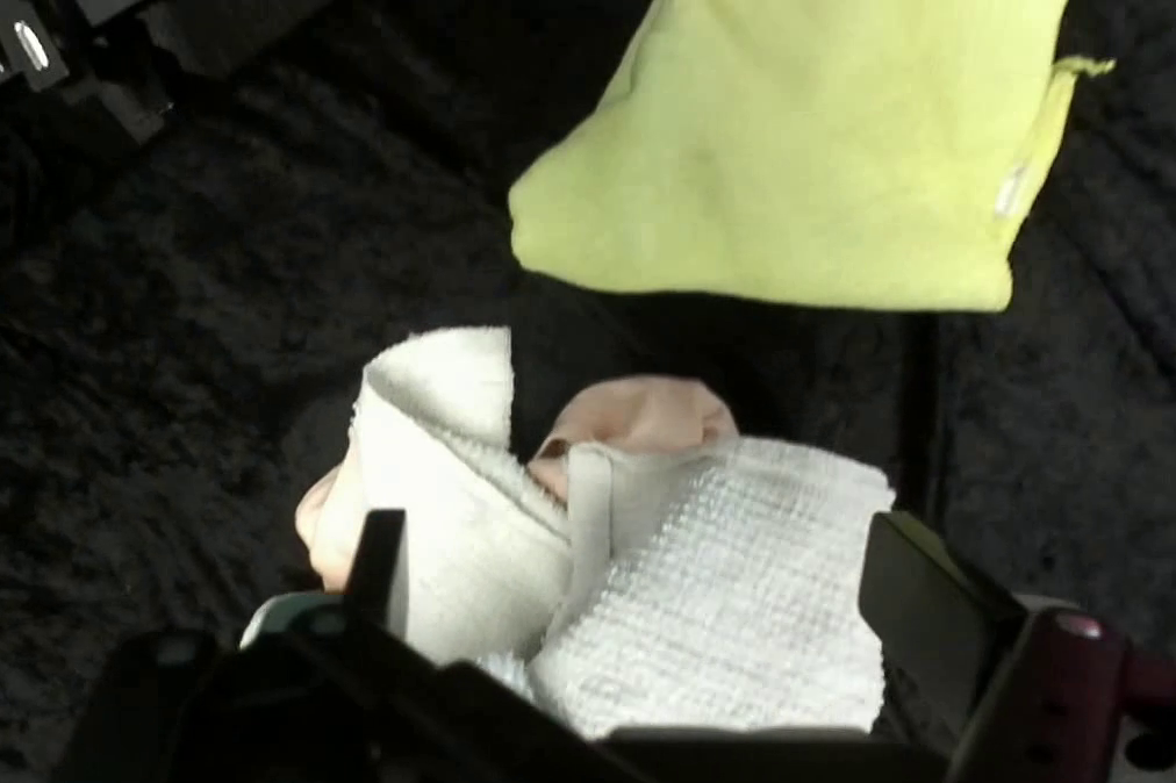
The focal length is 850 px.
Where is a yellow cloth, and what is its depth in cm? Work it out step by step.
Location: (802, 164)
Opposite edges: (543, 155), (1054, 155)
Size in pixels = 1054 - 543 = 511 px
Real size: about 18.7 cm
Depth = focal length * real size / size in pixels = 850 * 18.7 / 511 = 31.1 cm
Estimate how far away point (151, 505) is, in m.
0.389
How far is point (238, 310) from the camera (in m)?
0.359
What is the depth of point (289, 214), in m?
0.346
